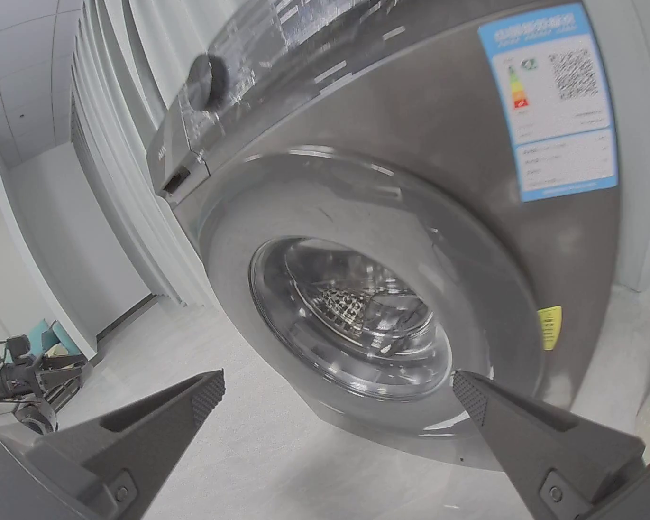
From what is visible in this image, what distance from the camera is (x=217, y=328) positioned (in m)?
1.65

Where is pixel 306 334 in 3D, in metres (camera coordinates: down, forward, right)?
(0.141, 0.455, -0.034)

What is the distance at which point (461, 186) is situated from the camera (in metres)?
0.15

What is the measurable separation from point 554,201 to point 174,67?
1.38m

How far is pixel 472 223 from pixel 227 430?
104.2 cm

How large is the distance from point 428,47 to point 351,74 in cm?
5.5

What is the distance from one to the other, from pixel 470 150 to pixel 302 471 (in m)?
0.81

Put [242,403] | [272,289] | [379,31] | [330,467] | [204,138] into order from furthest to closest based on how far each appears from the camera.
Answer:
[242,403] > [330,467] > [272,289] > [204,138] > [379,31]

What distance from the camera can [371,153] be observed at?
17.2 centimetres

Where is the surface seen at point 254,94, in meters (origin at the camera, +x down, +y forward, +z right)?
(-0.144, 0.185, -0.063)

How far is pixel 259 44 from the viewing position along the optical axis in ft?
0.51

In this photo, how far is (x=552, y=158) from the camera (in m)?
0.11

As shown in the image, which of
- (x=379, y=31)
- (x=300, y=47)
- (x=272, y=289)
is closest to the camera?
(x=379, y=31)

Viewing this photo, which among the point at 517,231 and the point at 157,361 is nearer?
the point at 517,231

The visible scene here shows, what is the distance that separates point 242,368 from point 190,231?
0.91 meters

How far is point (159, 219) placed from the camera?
136.0 cm

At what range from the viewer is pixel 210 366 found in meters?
1.24

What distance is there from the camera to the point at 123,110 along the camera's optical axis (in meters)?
0.96

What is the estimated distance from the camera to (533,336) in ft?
0.57

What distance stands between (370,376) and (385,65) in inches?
16.86

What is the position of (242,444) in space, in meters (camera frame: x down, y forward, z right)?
(0.638, 0.713, -0.286)

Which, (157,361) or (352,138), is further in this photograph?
(157,361)

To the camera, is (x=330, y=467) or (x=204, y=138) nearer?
(x=204, y=138)
